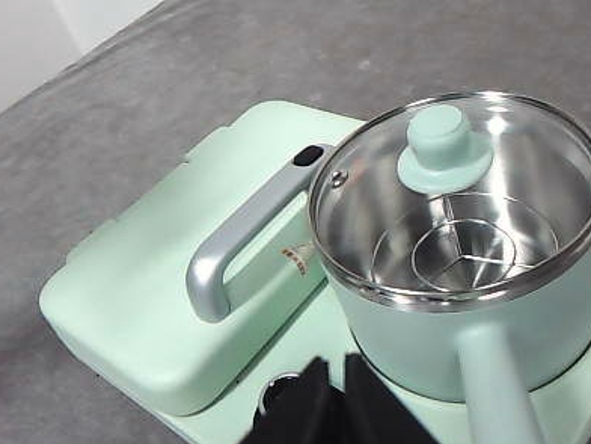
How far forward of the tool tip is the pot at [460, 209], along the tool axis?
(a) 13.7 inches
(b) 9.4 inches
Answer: (b) 9.4 inches
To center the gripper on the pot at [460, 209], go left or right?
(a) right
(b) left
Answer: (a) right
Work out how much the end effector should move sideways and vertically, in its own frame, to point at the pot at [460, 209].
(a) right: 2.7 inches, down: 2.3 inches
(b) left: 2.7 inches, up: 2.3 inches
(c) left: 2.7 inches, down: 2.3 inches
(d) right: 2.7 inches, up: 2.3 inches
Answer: (a) right: 2.7 inches, down: 2.3 inches
